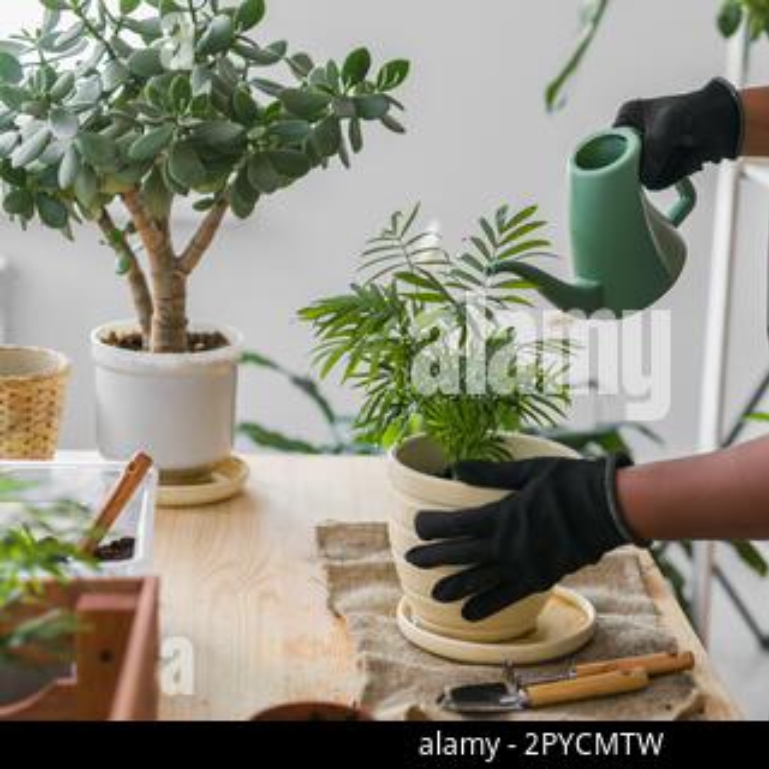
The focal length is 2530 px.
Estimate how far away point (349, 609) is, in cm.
223.7
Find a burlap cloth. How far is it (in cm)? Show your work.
Location: (433, 674)
Edges: (332, 606), (693, 683)
Apparent span = sqrt((693 - 332)^2 + (683 - 606)^2) = 369 px
Actual span ≈ 32.5 cm
Distance from the camera = focal length * actual span / apparent span = 2530 * 32.5 / 369 = 222.8 cm
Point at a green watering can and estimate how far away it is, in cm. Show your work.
Location: (613, 231)
Edges: (601, 308), (633, 130)
Apparent span = sqrt((633 - 601)^2 + (308 - 130)^2) = 181 px
Actual span ≈ 16.1 cm
Distance from the camera = focal length * actual span / apparent span = 2530 * 16.1 / 181 = 225.0 cm
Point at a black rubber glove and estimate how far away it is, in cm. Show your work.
Location: (522, 529)
Edges: (421, 568), (628, 462)
Apparent span = sqrt((628 - 421)^2 + (568 - 462)^2) = 233 px
Actual span ≈ 18.7 cm
Distance from the camera = focal length * actual span / apparent span = 2530 * 18.7 / 233 = 203.1 cm
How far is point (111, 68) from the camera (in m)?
2.37
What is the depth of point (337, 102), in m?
2.40
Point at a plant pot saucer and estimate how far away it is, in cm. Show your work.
Location: (525, 650)
Edges: (412, 642), (594, 628)
Apparent span = sqrt((594 - 412)^2 + (642 - 628)^2) = 183 px
Actual span ≈ 15.9 cm
Distance from the camera = focal length * actual span / apparent span = 2530 * 15.9 / 183 = 219.8 cm
